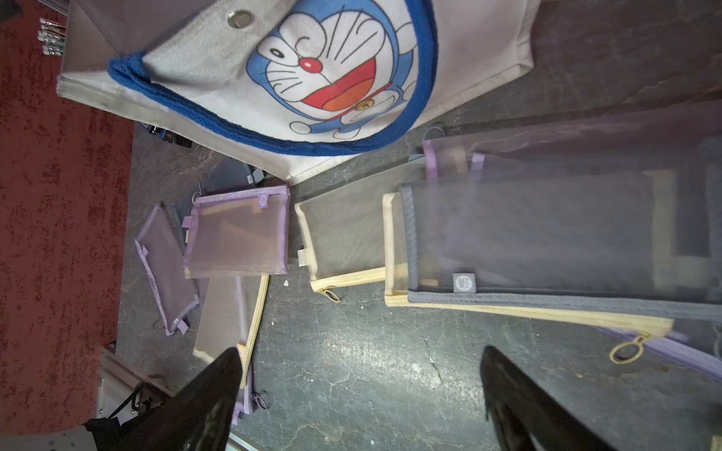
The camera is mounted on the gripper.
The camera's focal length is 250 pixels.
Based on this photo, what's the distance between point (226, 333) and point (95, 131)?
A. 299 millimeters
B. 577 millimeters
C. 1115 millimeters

B.

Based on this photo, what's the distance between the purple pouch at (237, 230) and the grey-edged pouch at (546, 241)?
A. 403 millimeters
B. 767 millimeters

A.

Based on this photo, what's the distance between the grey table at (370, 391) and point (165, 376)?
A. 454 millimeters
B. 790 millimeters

A.

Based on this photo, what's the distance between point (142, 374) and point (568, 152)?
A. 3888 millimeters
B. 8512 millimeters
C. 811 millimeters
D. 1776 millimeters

C.

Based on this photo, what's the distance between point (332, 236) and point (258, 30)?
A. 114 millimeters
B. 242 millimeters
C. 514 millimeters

B.

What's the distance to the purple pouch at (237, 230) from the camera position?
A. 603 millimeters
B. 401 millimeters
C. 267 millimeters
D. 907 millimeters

B.

